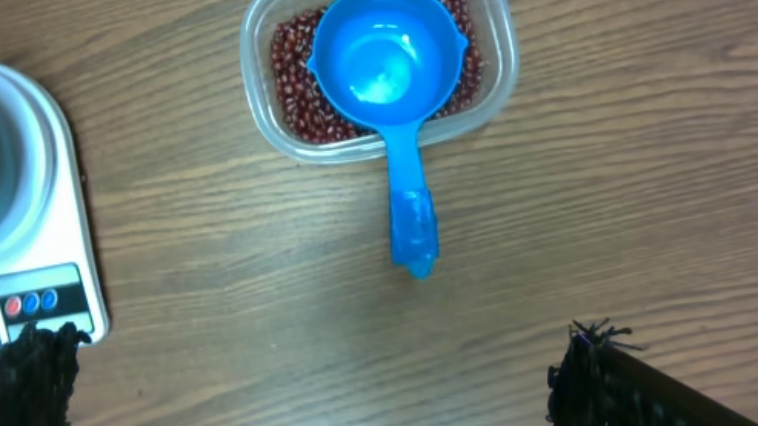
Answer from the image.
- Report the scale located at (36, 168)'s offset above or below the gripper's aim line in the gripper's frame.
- 6.5 centimeters down
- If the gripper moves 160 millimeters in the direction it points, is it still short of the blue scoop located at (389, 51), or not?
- yes
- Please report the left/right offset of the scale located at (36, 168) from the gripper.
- 20.0 centimeters to the left
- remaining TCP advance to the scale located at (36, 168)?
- 24.4 centimeters
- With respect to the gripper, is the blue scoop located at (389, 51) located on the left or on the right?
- right
